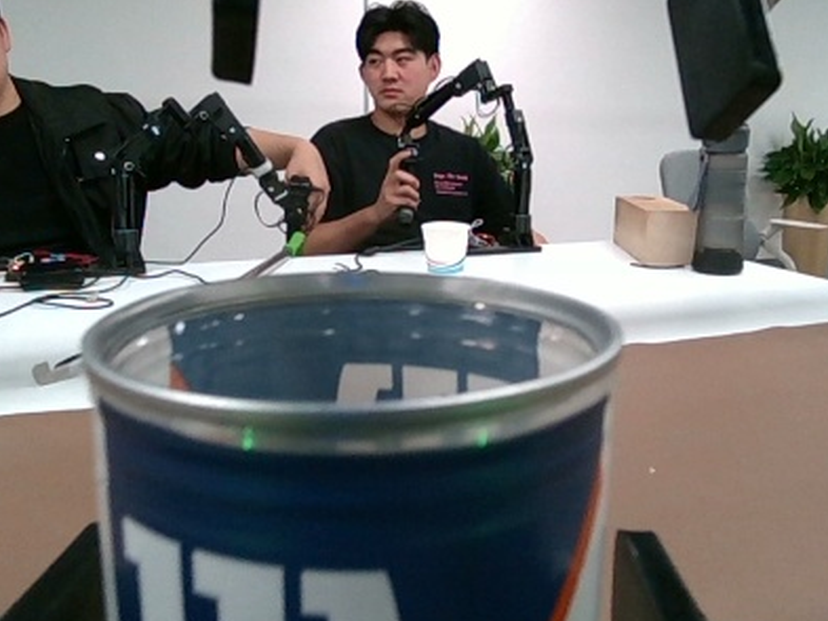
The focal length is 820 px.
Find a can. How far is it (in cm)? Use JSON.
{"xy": [357, 579], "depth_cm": 8.6}
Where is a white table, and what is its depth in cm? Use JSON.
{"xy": [715, 302], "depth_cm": 109.0}
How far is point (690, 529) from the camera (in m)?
0.47
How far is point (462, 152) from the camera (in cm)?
202.9
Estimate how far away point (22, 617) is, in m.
0.12
